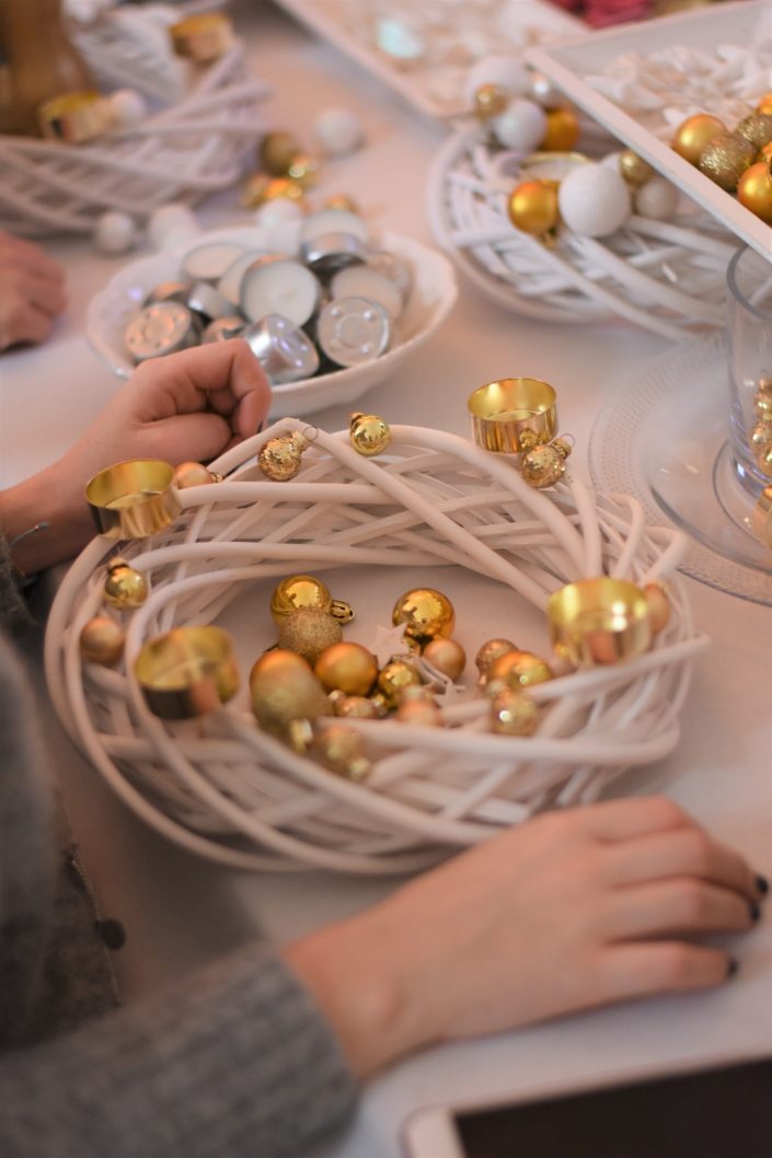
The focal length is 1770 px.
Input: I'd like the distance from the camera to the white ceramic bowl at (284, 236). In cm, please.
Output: ~115.3 cm
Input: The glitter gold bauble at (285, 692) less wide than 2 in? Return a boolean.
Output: true
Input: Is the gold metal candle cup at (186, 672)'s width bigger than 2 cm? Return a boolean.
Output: true
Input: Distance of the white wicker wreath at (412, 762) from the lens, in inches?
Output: ~28.7 in
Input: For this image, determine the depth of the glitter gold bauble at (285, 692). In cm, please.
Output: ~75.2 cm
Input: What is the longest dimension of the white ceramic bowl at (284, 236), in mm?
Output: ~218 mm
